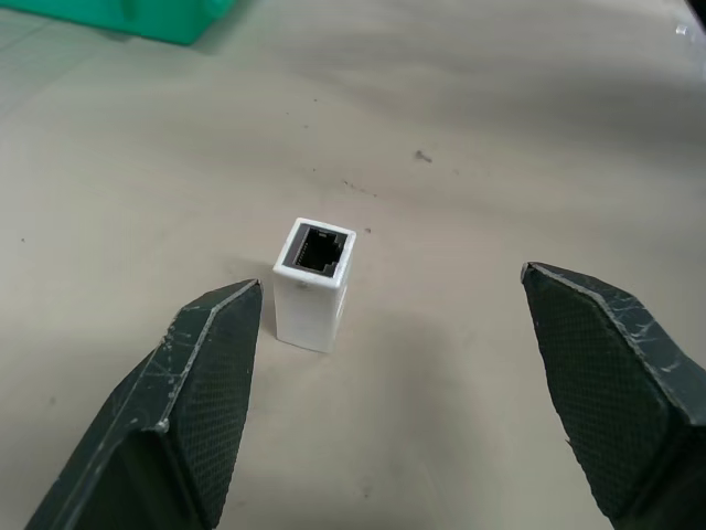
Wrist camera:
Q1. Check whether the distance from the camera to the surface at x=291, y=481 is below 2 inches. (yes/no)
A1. no

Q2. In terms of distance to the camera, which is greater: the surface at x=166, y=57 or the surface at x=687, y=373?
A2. the surface at x=166, y=57

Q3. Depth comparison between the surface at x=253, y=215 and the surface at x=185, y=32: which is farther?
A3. the surface at x=185, y=32

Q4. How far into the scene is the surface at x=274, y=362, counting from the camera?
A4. 4.7 inches

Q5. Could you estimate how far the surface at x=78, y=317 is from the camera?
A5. 4.7 inches

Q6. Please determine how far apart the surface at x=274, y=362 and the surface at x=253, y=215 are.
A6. 2.2 inches

